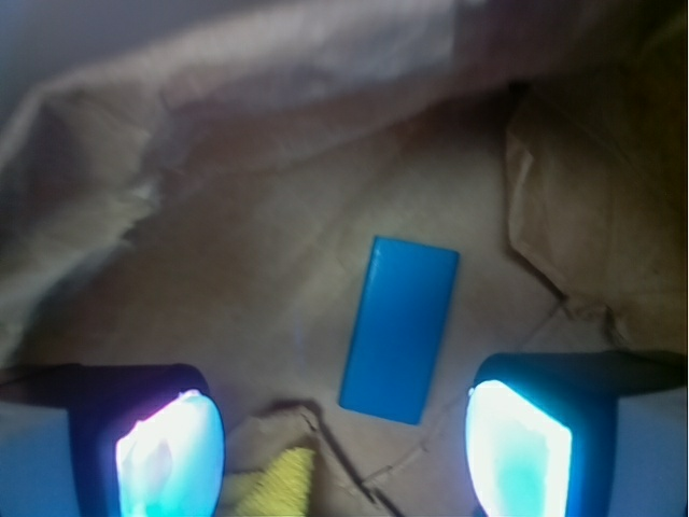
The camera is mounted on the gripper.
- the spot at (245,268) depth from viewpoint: 12.4 cm
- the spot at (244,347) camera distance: 13.5 cm
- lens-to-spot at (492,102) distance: 12.8 cm
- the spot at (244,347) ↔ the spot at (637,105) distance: 16.2 cm
